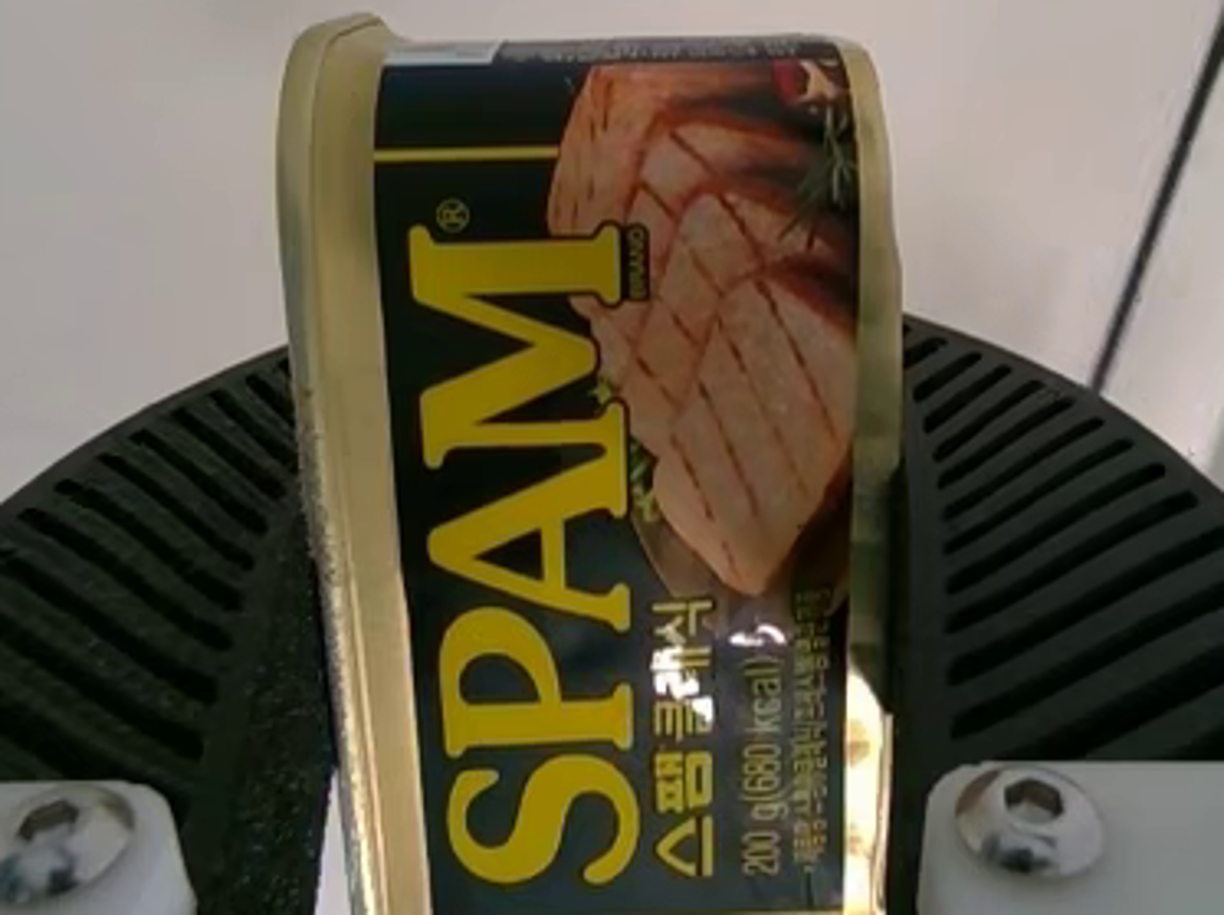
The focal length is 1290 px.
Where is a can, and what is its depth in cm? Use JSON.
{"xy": [592, 270], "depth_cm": 10.1}
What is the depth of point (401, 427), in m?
0.100
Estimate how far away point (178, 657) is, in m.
0.087
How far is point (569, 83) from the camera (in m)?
0.101
